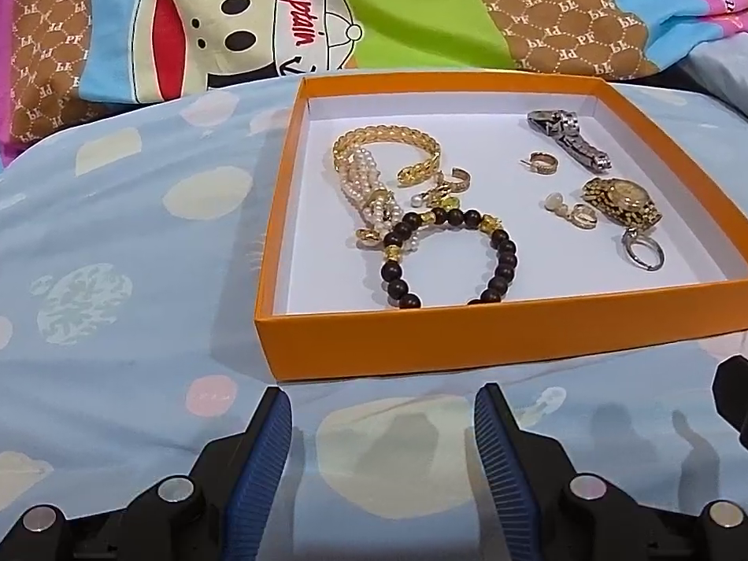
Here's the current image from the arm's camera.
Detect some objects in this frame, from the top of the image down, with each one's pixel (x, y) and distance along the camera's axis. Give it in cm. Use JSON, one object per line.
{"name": "silver hair clip", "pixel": [562, 127], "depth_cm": 27.5}
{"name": "gold ring", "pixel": [543, 164], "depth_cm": 26.4}
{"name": "gold bracelet", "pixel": [416, 174], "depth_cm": 24.6}
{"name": "pearl bracelet", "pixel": [377, 206], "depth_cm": 21.3}
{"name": "gold earring", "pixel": [581, 215], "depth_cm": 22.4}
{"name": "black bead bracelet", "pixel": [398, 289], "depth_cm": 18.0}

